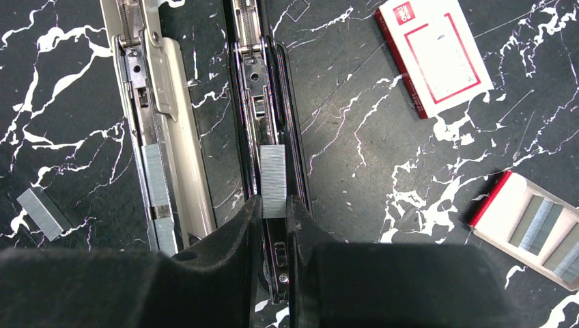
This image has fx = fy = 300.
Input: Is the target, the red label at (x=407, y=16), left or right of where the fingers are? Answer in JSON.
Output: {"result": "right"}
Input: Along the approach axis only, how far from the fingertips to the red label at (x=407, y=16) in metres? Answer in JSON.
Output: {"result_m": 0.08}
